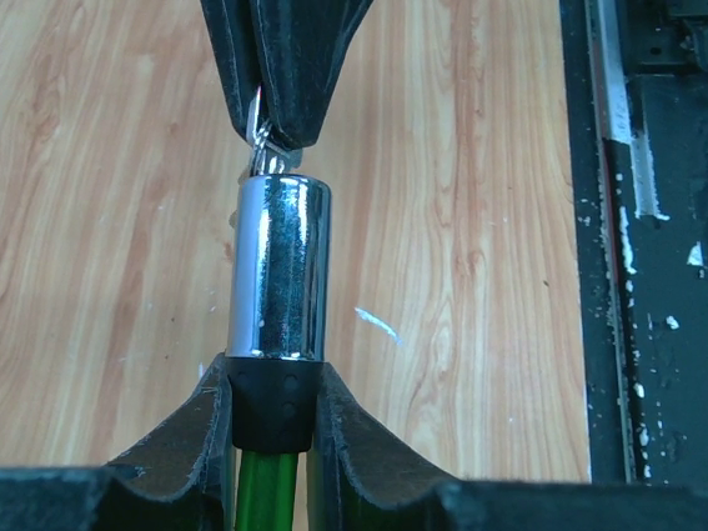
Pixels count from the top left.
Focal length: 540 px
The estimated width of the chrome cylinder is 2.0 centimetres.
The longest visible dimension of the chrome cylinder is 3.8 centimetres.
